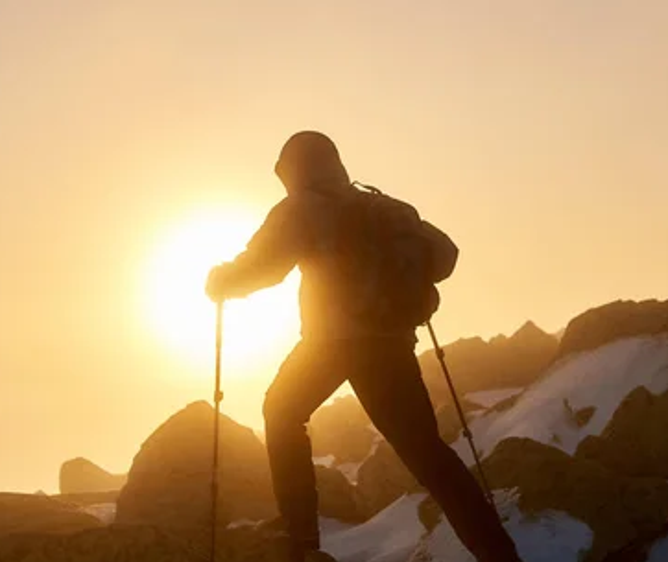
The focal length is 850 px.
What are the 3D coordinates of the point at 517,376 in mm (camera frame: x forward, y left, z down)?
(35386, -7315, 3810)

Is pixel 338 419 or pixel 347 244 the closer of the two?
pixel 347 244

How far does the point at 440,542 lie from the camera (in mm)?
8946

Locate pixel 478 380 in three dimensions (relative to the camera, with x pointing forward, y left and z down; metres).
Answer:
(34.84, -5.69, 3.92)

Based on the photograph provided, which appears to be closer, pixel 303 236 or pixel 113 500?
pixel 303 236

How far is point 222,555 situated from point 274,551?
729 millimetres

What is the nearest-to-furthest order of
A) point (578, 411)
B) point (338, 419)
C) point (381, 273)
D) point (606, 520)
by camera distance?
point (381, 273)
point (606, 520)
point (578, 411)
point (338, 419)

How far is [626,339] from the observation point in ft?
62.6

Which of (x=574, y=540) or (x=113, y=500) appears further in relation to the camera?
(x=113, y=500)

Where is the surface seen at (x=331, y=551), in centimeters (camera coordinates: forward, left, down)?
(1203, 6, 370)

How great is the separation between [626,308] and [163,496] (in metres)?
12.2

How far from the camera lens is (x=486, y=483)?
873 centimetres

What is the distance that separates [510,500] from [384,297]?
3014 millimetres

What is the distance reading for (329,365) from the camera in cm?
735

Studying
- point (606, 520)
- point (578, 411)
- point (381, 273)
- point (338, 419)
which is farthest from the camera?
point (338, 419)

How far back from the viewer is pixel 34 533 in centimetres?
822

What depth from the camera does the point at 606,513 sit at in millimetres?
8529

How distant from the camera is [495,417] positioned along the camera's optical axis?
20.3 m

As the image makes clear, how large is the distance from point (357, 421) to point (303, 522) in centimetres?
2816

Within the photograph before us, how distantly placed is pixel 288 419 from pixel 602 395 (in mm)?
11496

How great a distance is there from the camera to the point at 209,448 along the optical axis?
42.7ft

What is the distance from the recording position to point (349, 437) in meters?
30.6

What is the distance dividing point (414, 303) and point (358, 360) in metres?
0.67
